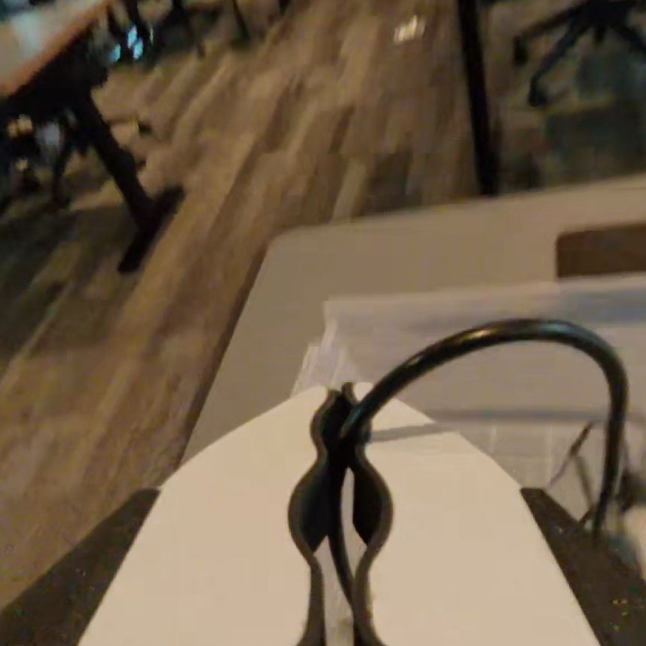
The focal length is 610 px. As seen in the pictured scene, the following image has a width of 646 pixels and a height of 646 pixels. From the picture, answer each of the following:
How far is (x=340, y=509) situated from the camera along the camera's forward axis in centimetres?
12.3

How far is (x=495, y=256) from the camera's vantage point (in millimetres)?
519

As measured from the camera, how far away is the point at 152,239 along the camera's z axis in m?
2.515

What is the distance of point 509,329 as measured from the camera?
0.111 metres

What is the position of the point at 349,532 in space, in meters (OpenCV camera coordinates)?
(0.016, 0.129, 0.347)

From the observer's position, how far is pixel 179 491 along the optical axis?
3.60 inches

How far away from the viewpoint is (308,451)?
3.95 inches

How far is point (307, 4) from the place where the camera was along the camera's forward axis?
4.157 metres

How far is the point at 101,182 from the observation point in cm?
310.9

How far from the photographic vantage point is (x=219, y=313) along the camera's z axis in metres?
1.988
